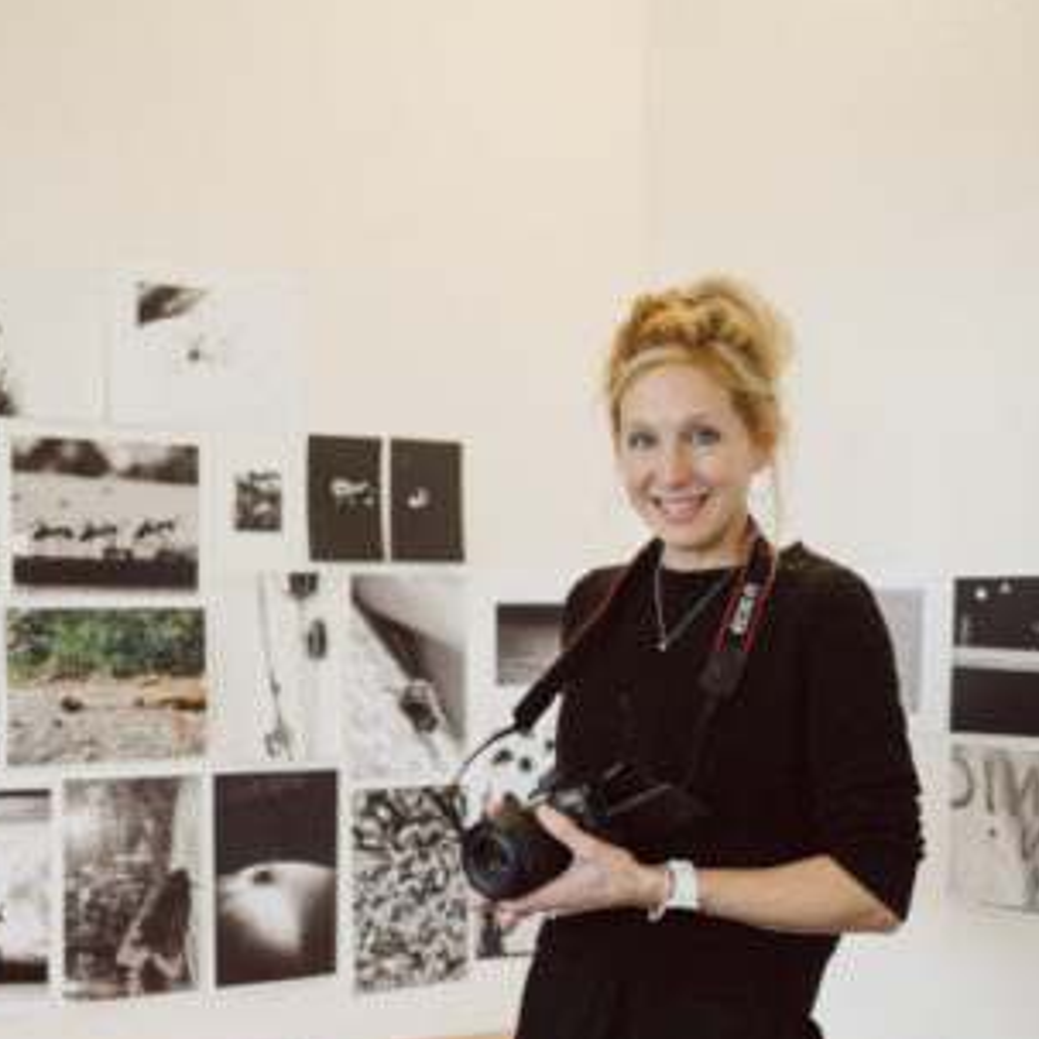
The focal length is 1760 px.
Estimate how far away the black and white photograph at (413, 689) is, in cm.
279.7
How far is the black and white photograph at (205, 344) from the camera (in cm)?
260.5
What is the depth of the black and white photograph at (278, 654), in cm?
267.0
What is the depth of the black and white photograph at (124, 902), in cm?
253.5
